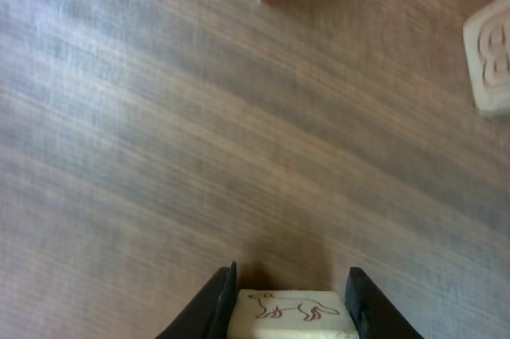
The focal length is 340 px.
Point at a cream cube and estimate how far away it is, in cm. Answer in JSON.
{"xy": [291, 319], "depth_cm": 7.8}
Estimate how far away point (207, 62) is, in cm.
10.3
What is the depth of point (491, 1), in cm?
11.3
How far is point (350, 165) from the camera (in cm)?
10.8
